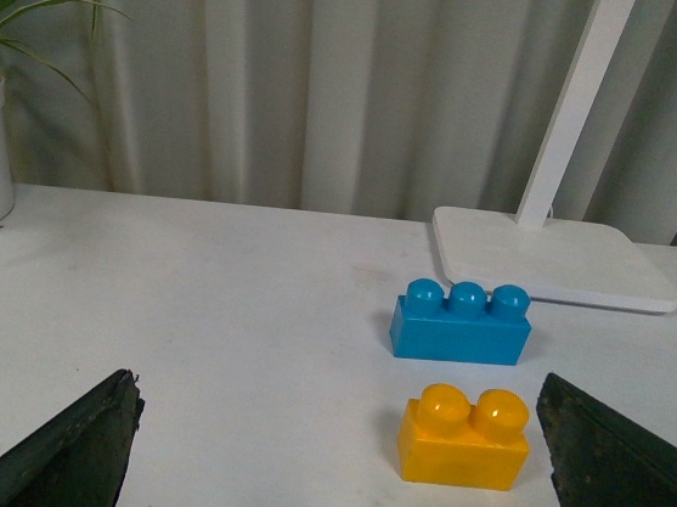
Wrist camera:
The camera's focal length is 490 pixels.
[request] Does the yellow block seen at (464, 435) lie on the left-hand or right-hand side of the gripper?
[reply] Right, I think.
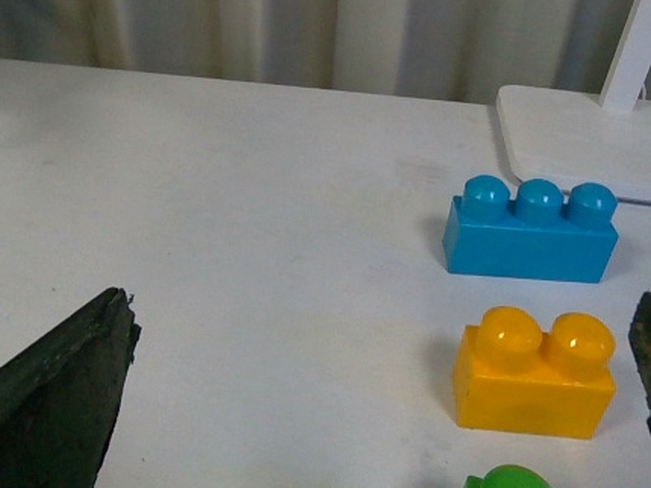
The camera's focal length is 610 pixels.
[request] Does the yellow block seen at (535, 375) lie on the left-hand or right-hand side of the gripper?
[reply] Right, I think.
